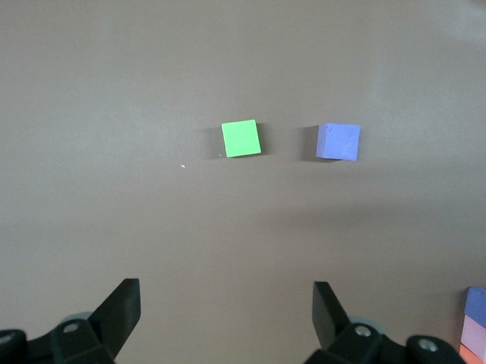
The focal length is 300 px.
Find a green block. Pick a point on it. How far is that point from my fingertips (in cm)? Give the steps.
Where the fingertips would meet: at (226, 296), depth ≈ 16.4 cm
Green block: at (240, 134), depth ≈ 51.1 cm
Ahead = object depth − fingertip depth = 51.1 − 16.4 = 34.7 cm
Right of the fingertips ≈ 0.2 cm
Down from the fingertips ≈ -15.0 cm
Distance = √(ahead² + right² + down²) = √(34.7² + 0.2² + (-15.0)²) = 37.8 cm
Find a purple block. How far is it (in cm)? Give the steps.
Location: (338, 139)
Edges: (317, 139), (357, 143)
Apparent span = √((357 − 317)² + (143 − 139)²) = 40 px
Actual span ≈ 7.1 cm
Depth = focal length × actual span ÷ apparent span = 300 × 7.1 ÷ 40 = 53.2 cm
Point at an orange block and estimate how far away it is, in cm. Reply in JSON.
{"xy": [465, 350], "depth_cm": 61.8}
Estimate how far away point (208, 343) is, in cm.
62.0
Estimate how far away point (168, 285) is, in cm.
60.5
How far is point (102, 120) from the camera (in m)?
0.567
